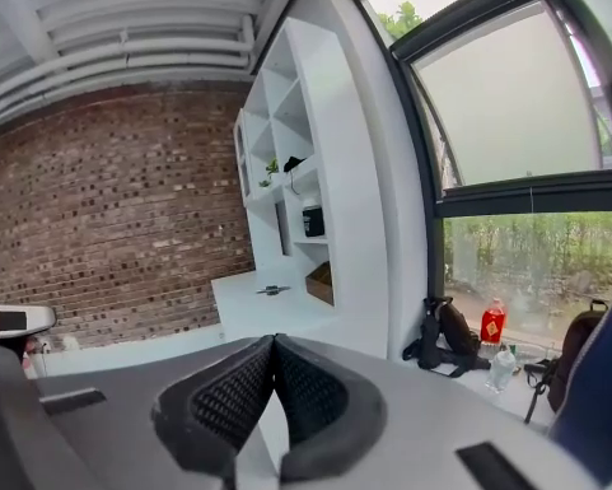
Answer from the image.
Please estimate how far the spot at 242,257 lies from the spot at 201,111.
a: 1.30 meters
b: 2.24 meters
a: 1.30 meters

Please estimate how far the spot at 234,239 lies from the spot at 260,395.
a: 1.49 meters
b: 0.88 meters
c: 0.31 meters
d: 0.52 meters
a: 1.49 meters

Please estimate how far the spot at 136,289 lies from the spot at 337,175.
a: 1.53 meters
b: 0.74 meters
a: 1.53 meters

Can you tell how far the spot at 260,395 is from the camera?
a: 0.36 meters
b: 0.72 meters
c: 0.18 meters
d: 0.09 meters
d: 0.09 meters

